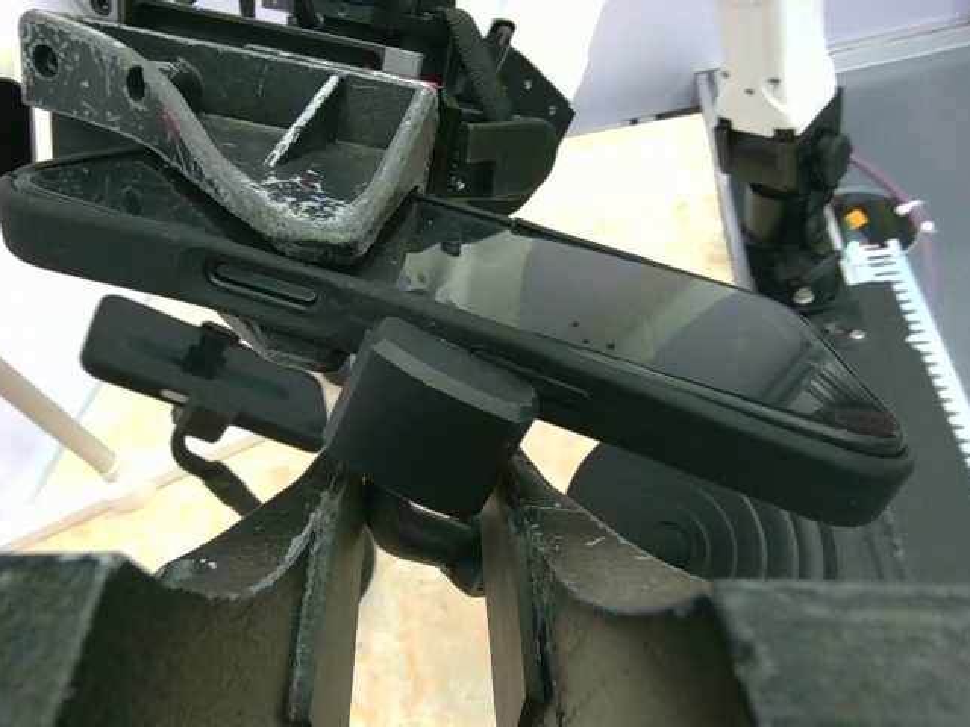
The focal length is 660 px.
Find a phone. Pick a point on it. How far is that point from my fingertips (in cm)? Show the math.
Where the fingertips would meet: pixel (421, 448), depth ≈ 14.9 cm
Phone: pixel (681, 370), depth ≈ 9.5 cm
Ahead = object depth - fingertip depth = 9.5 - 14.9 = -5.4 cm
Right of the fingertips ≈ 3.8 cm
Down from the fingertips ≈ -1.8 cm
Straight-line distance = √(ahead² + right² + down²) = √((-5.4)² + 3.8² + (-1.8)²) = 6.8 cm
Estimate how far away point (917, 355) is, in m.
0.480
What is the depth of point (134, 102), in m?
0.143
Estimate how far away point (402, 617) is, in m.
0.485
